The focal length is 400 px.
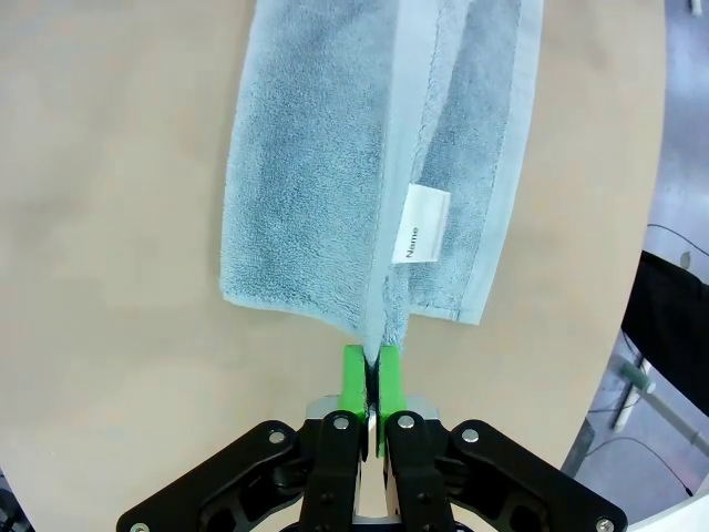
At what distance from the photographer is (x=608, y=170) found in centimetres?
24.8

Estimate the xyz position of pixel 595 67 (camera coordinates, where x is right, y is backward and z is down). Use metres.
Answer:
(0.170, -0.224, -0.149)

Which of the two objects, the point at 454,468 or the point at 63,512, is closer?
the point at 454,468

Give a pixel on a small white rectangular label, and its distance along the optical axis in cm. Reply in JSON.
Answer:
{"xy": [420, 222], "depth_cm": 23.2}

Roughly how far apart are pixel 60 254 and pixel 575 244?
0.366 m

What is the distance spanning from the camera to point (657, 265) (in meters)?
0.795

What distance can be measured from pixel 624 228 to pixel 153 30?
1.178 feet

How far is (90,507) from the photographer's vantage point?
0.296 metres

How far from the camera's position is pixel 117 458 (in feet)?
0.913

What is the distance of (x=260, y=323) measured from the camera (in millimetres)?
254

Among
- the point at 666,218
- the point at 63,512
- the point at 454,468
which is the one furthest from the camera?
the point at 666,218

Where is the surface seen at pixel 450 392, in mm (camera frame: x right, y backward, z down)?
(70, -287, 87)

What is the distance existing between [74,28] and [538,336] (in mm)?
399

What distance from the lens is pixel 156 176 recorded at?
0.219m

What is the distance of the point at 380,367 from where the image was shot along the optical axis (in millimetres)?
131

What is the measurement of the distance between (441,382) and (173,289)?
0.198 metres

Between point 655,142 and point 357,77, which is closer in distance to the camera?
point 357,77

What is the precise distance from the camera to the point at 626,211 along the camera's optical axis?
0.853 ft
